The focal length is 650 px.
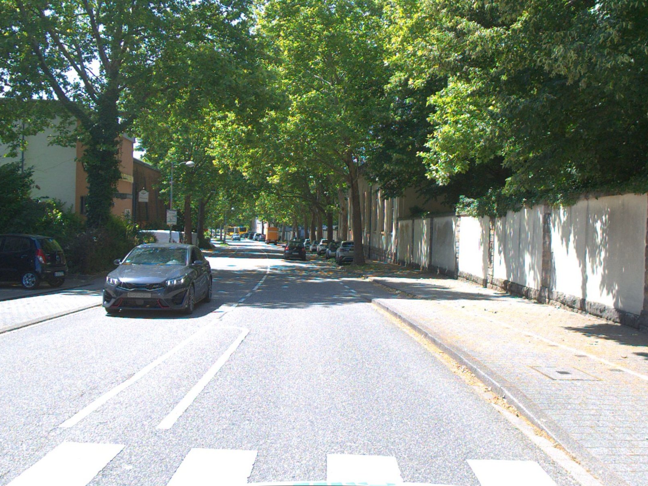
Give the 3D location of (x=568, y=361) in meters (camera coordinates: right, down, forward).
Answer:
(3.05, 1.41, 8.24)

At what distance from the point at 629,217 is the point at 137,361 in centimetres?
884

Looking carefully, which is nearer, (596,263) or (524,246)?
(596,263)

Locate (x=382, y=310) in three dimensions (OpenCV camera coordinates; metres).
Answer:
(1.38, 1.49, 15.35)

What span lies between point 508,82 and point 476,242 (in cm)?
1315

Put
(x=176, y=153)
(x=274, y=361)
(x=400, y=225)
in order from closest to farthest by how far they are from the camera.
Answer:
(x=274, y=361) < (x=400, y=225) < (x=176, y=153)

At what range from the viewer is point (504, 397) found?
6.56 metres

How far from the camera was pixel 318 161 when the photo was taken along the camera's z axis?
36.7 m

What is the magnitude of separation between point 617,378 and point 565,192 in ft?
29.2

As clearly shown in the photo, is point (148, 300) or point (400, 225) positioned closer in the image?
point (148, 300)

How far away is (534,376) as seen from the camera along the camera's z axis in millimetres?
7157

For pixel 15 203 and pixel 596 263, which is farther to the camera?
pixel 15 203

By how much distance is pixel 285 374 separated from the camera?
25.0 feet

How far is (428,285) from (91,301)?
11.8 metres

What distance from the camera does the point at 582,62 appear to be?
27.7ft

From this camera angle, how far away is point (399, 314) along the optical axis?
1362 cm

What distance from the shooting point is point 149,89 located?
24.5 metres

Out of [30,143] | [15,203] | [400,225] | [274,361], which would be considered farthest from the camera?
[400,225]

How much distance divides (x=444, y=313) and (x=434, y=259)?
17917 millimetres

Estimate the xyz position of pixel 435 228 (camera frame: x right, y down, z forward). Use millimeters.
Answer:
(5383, -655, 31604)

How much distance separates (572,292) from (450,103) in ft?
33.2

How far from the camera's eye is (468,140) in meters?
19.6

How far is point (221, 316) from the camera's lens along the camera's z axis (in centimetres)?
1353
